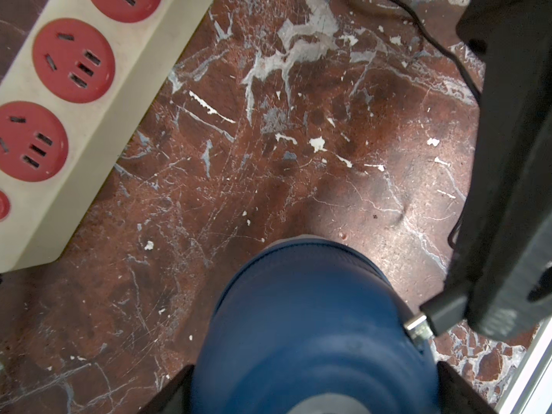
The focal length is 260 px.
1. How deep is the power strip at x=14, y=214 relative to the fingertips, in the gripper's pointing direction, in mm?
About 60 mm
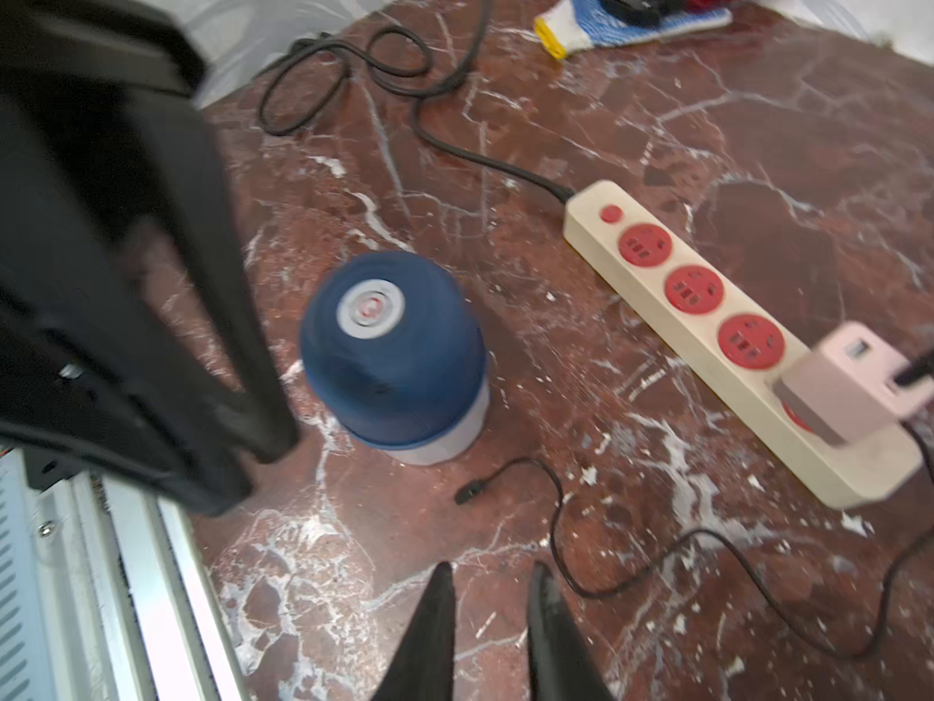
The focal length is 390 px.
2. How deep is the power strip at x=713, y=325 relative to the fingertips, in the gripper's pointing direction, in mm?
About 168 mm
